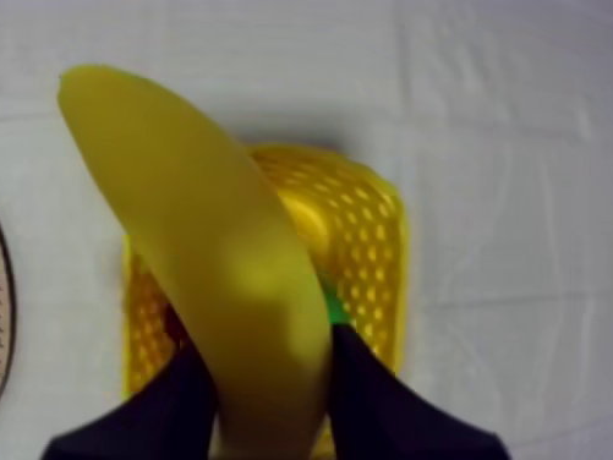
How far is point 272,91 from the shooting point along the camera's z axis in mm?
397

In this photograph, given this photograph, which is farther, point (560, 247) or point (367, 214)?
point (560, 247)

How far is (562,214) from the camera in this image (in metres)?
0.45

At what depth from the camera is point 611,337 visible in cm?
46.9

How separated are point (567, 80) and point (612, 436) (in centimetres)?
44.2

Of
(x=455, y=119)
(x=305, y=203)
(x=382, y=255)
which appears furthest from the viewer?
(x=455, y=119)

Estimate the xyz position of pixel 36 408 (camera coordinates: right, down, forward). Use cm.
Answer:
(-23.7, 15.7, 34.8)

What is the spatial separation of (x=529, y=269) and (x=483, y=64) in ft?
0.70

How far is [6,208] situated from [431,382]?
41.4 centimetres

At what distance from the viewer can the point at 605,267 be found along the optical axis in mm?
467

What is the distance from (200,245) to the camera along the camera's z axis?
9.4 centimetres

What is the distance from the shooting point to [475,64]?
437 millimetres

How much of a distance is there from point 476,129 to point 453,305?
171mm

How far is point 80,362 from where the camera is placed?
358mm

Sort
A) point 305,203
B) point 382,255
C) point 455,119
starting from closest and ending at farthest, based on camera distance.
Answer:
point 382,255 → point 305,203 → point 455,119

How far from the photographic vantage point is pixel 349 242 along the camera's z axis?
1.247 feet

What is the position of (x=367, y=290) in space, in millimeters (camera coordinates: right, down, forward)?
(46, 45, 352)

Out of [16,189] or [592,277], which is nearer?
[16,189]

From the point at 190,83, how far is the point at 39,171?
150 mm

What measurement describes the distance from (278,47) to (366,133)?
0.361 feet

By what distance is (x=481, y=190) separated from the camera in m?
0.43

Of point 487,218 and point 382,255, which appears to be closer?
point 382,255

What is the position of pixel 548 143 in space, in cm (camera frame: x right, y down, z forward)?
(25.8, -9.2, 45.2)
